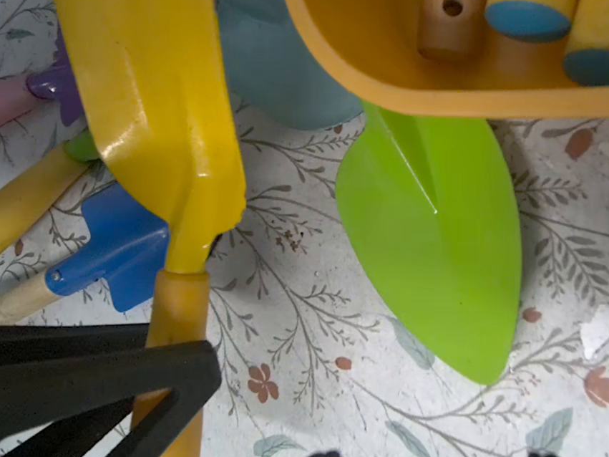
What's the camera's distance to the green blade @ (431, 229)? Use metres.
0.183 metres.
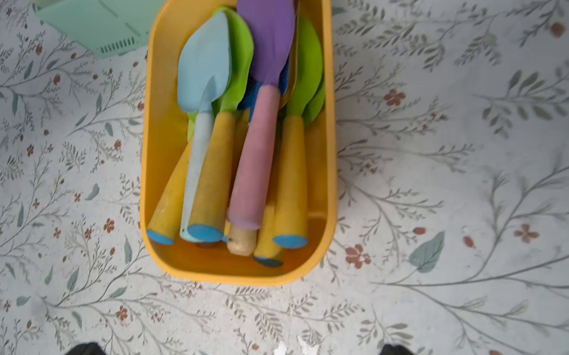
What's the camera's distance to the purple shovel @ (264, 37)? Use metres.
0.261 metres.
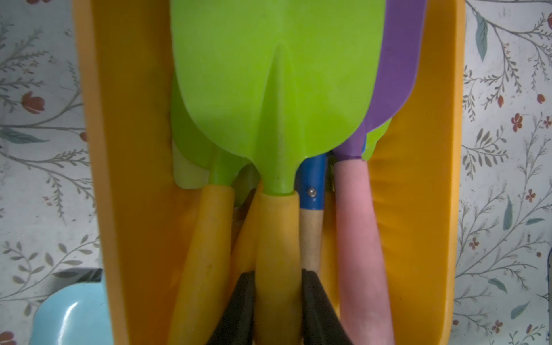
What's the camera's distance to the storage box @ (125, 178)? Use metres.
0.077 metres.
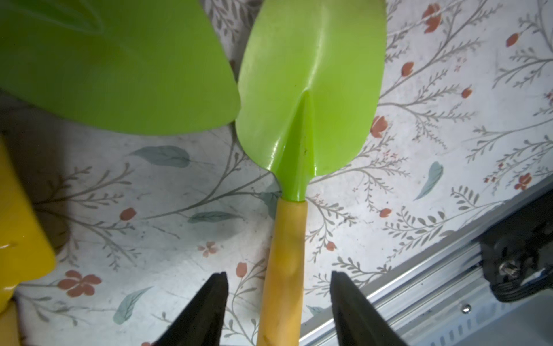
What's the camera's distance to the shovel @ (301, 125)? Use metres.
0.096 metres.
